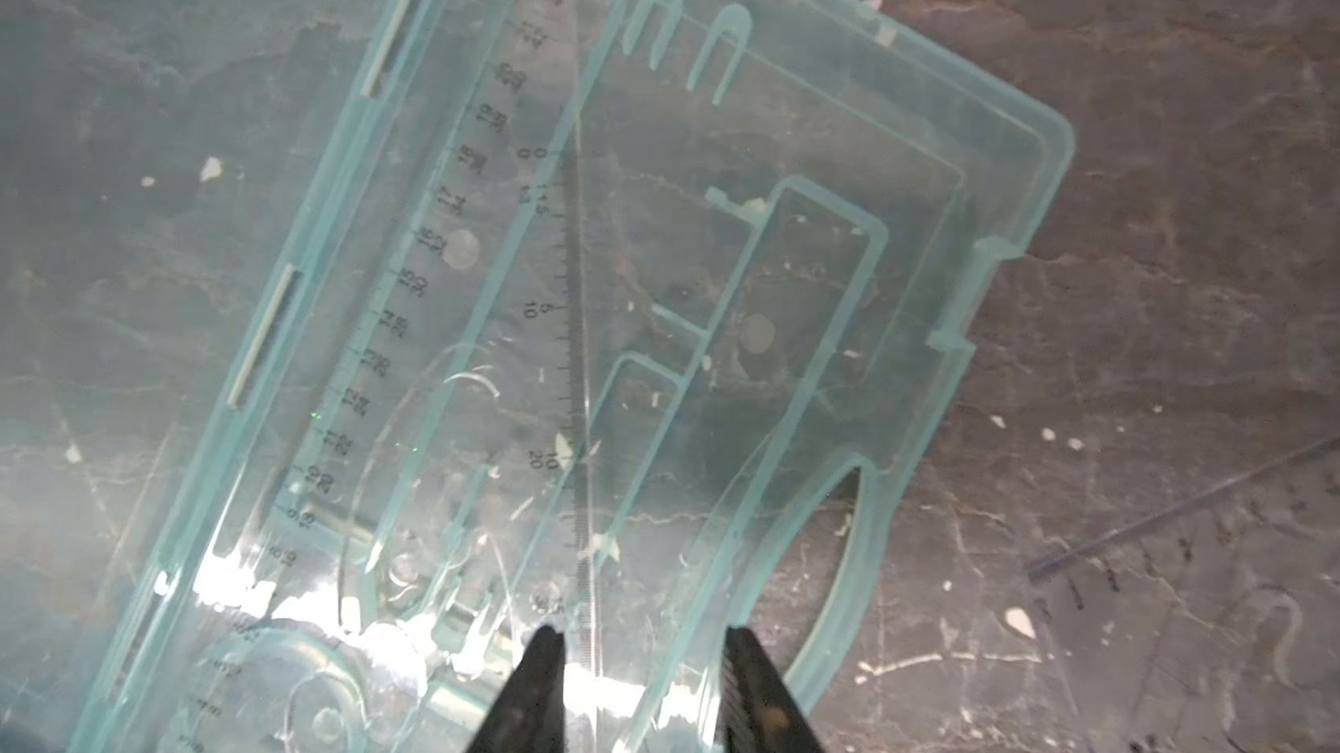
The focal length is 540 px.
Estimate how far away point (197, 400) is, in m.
0.14
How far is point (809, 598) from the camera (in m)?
0.14
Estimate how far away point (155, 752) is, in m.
0.14
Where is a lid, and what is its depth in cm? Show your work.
Pixel: (670, 202)
Edge pixels: (259, 301), (873, 579)
Apparent span = sqrt((873 - 259)^2 + (579 - 301)^2) = 674 px
Actual span: about 17.1 cm
Depth = focal length * actual span / apparent span = 540 * 17.1 / 674 = 13.7 cm
